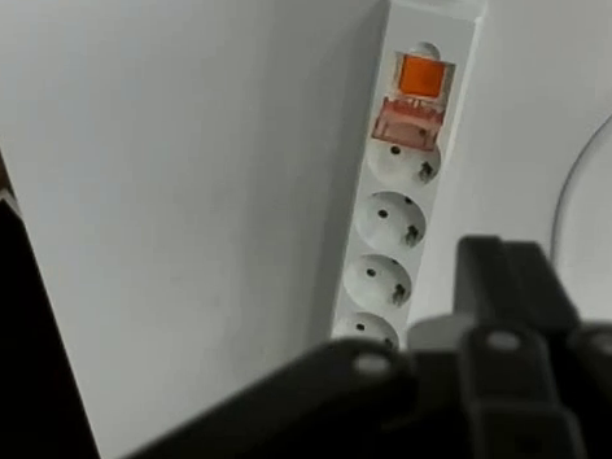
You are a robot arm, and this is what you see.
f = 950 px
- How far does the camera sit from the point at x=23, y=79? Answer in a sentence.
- Along the camera's viewing axis, the point at x=23, y=79 is 0.593 m out.
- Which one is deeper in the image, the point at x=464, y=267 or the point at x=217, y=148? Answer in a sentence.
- Between the point at x=217, y=148 and the point at x=464, y=267, the one lying at greater depth is the point at x=217, y=148.
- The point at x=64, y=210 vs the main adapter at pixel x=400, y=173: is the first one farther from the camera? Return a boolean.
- true
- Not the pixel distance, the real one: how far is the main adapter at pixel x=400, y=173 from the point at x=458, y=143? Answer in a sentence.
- Going straight from the main adapter at pixel x=400, y=173 to the point at x=458, y=143 covers 0.044 m.
